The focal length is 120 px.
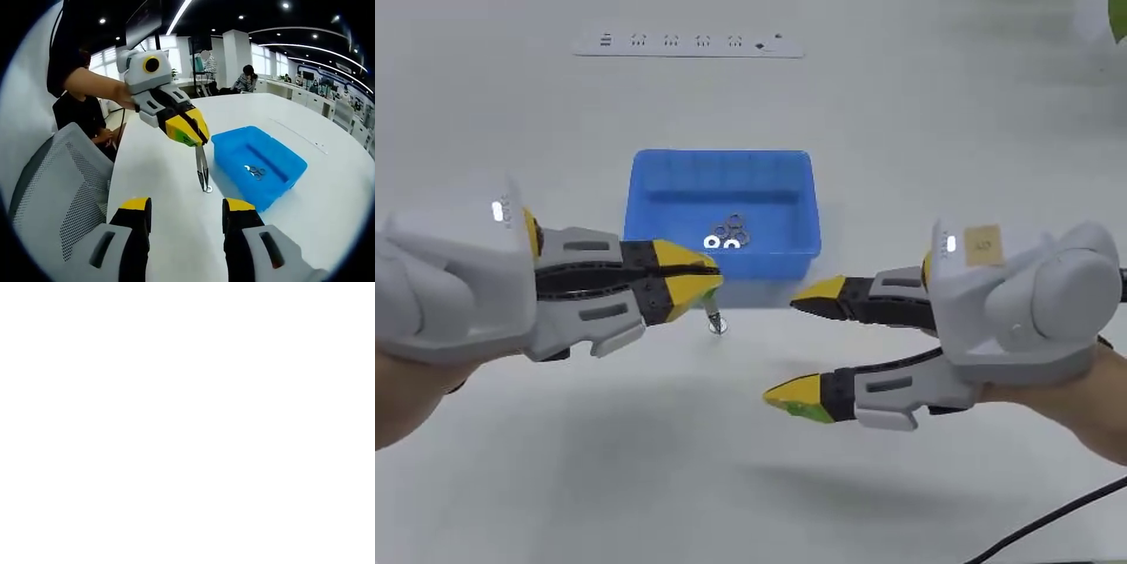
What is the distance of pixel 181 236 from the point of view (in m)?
0.13

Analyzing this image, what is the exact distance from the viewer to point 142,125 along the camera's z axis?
472 mm

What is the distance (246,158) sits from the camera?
247 mm

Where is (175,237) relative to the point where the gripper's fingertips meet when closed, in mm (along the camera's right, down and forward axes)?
(-21, 65, 6)

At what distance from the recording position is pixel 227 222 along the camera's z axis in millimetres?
72

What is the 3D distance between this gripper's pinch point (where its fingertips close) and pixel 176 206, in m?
0.07

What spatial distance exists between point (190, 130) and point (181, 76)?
4.51m

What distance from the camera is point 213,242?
121mm

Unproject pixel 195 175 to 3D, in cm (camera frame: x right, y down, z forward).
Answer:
(1.4, 6.1, 22.9)

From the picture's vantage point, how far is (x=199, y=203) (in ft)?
0.58

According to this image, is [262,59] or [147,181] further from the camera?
[262,59]

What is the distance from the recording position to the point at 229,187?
0.642 ft

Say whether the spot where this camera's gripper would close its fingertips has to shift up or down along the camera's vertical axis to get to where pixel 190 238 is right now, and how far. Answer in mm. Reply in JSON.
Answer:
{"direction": "down", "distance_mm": 64}

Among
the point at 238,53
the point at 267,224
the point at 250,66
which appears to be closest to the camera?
the point at 267,224

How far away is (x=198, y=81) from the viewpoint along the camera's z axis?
6.820 feet

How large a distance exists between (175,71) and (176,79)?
0.41 m

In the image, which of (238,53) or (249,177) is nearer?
(249,177)

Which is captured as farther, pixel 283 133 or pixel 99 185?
pixel 283 133

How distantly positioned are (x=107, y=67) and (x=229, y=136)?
496.3 centimetres

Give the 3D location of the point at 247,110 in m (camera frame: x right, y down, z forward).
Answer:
(0.273, -0.150, 0.510)

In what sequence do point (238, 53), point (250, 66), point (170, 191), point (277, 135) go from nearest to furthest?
1. point (170, 191)
2. point (277, 135)
3. point (250, 66)
4. point (238, 53)

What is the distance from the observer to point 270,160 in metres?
0.22

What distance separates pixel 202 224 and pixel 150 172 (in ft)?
0.50

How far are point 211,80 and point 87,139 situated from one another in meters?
2.43

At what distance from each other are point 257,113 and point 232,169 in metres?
0.40

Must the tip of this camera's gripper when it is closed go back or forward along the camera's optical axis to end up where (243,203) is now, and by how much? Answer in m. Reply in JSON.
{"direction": "back", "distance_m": 0.039}

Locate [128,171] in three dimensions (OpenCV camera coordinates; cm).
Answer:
(-13.4, 6.2, 25.2)
